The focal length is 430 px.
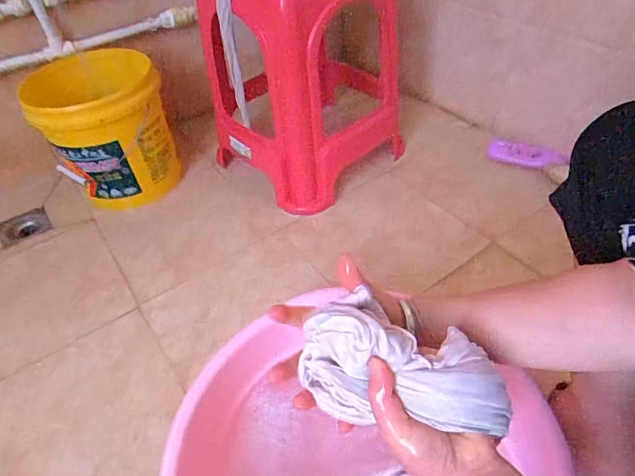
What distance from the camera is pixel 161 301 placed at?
77.8 centimetres

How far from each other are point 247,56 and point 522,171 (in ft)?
2.696

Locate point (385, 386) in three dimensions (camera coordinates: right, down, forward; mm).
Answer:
(47, 103, 296)

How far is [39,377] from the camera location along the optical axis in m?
0.696

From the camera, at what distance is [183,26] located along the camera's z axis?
1090 mm

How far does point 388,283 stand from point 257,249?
0.274m

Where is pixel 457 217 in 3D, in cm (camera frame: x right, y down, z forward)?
(29.9, -4.3, 90.9)

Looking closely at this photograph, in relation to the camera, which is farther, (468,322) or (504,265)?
(504,265)

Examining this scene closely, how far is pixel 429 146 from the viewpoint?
108.6 cm

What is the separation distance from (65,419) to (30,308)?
0.265 m

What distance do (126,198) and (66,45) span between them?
36.2 cm

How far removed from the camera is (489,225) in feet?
2.897

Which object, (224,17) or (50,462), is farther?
(224,17)

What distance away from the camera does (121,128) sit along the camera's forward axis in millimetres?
852

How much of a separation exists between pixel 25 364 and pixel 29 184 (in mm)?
582

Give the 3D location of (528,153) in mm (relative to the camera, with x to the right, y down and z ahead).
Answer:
(500, -200, 1011)

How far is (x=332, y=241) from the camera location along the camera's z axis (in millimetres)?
868

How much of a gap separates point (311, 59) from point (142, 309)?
58.7 cm

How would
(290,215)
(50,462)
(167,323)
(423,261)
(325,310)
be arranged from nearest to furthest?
(325,310) → (50,462) → (167,323) → (423,261) → (290,215)

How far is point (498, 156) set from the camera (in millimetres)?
1028

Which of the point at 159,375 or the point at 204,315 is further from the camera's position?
the point at 204,315

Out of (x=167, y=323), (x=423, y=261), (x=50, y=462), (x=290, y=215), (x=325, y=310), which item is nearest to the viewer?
(x=325, y=310)

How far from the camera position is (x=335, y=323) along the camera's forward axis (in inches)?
12.86
